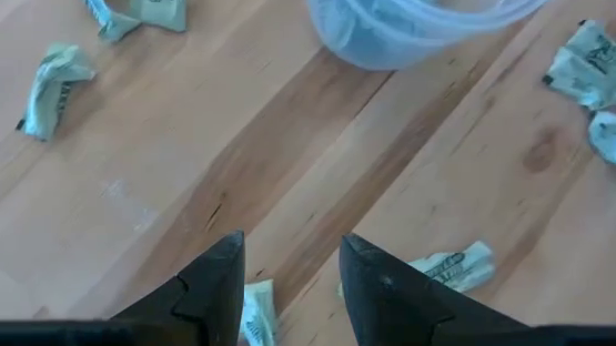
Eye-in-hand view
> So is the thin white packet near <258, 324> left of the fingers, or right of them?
left
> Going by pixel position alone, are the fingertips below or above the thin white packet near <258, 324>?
above
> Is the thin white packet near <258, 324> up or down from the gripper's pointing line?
down
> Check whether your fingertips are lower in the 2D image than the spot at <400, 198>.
yes
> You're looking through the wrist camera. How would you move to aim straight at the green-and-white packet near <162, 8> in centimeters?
6.7 centimetres to the left, 8.3 centimetres up
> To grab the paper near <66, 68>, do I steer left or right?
left
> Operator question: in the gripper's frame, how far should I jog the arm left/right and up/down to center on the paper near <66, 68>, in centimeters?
11.4 centimetres to the left, 5.2 centimetres up
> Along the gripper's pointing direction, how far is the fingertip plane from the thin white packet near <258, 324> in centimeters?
6.1 centimetres
